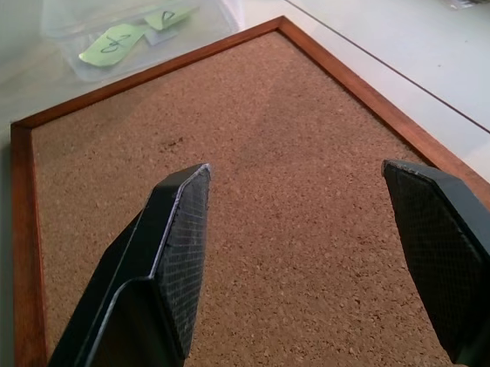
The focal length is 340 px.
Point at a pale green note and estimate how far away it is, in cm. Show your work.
Location: (159, 20)
Edges: (149, 24), (192, 10)
Size in the image = √((192 − 149)² + (24 − 10)²) = 45 px
Real size ≈ 5.7 cm
Distance = focal length × real size ÷ size in the image = 340 × 5.7 ÷ 45 = 43.1 cm
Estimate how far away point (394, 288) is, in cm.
18.9
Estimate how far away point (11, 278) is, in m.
0.228
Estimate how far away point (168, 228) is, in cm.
6.6
